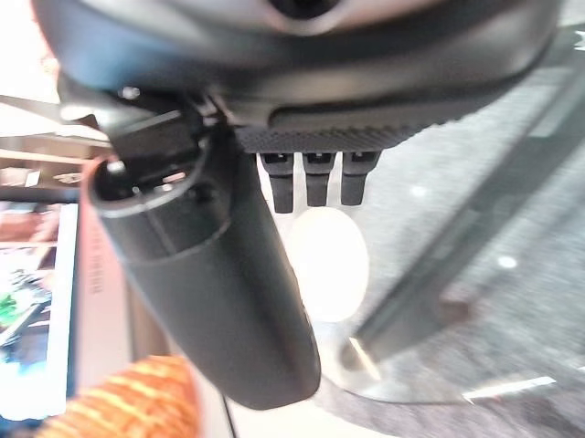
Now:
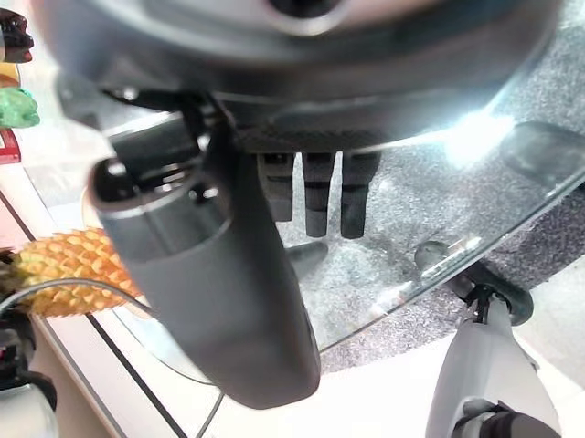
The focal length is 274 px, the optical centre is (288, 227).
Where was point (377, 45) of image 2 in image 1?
on the gripper
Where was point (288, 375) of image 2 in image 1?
on the gripper
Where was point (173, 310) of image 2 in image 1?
on the gripper
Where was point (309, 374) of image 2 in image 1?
on the gripper
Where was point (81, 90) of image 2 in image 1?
on the gripper
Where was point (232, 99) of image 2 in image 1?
on the gripper
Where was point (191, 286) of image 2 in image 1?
on the gripper
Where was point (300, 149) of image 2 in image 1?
on the gripper
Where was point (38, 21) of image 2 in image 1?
on the gripper
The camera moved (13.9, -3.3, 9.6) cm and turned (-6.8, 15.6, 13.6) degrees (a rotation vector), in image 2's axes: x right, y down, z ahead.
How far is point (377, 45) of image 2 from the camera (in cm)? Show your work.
Same point in image 1: it moves with the camera, so can't triangulate
Depth by eye ≈ 4.6 cm
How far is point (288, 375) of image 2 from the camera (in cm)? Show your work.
Same point in image 1: it moves with the camera, so can't triangulate
Depth by eye ≈ 8.4 cm
